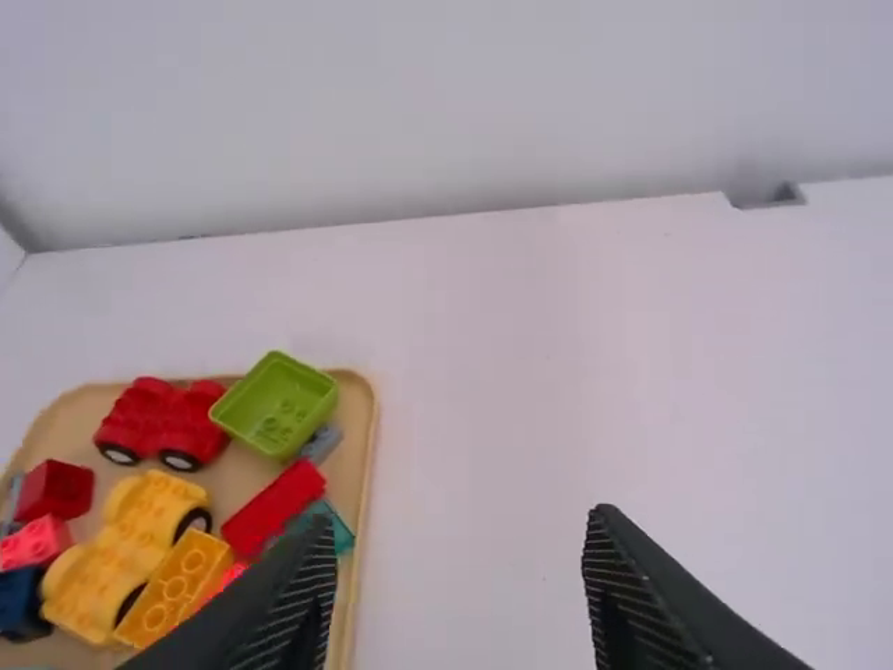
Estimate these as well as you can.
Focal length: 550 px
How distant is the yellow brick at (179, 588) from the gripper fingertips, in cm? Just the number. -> 28.6
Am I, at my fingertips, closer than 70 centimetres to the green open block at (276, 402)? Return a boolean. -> True
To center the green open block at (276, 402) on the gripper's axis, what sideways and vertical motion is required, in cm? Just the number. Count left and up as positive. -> [12.5, -13.0]
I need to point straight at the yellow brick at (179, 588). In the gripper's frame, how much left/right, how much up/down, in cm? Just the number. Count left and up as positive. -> [15.9, -18.9]
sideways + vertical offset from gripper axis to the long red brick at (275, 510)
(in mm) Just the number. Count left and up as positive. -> [109, -160]
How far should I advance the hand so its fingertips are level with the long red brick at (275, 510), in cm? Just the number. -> 17.5
